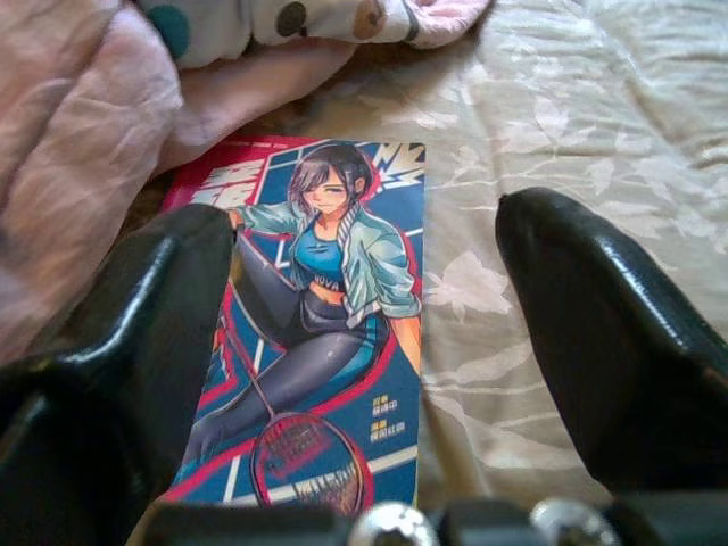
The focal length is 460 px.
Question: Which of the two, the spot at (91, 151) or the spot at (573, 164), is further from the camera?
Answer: the spot at (573, 164)

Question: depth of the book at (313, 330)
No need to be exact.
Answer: approximately 21 centimetres

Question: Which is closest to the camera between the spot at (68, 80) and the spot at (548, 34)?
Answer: the spot at (68, 80)

